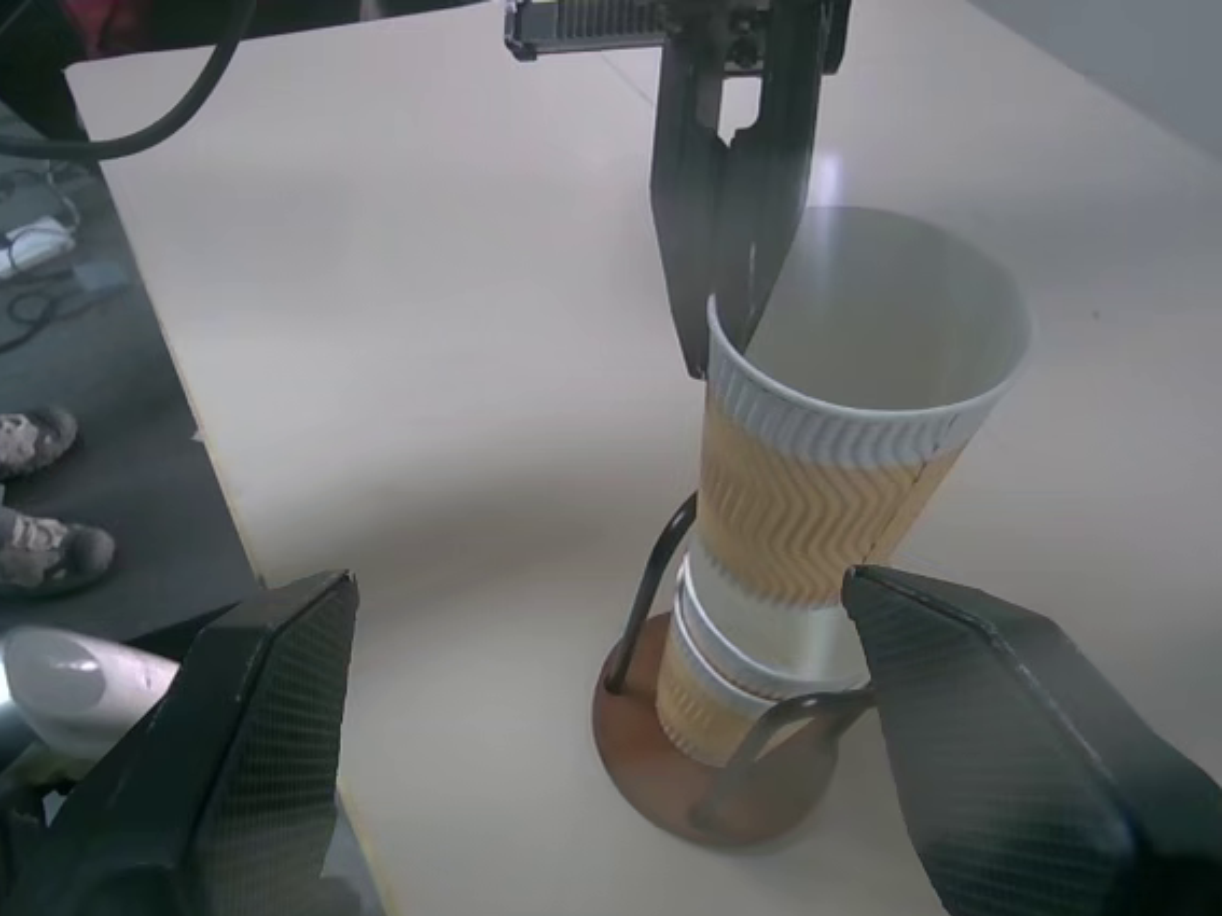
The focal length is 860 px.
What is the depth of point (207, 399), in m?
0.453
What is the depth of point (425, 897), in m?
0.320
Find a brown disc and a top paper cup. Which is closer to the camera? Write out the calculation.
Brown disc: pixel (664, 785), depth: about 34.5 cm
Top paper cup: pixel (884, 414), depth: about 17.0 cm
Compare the depths: 17.0 < 34.5
Closer: top paper cup
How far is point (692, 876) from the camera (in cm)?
32.8
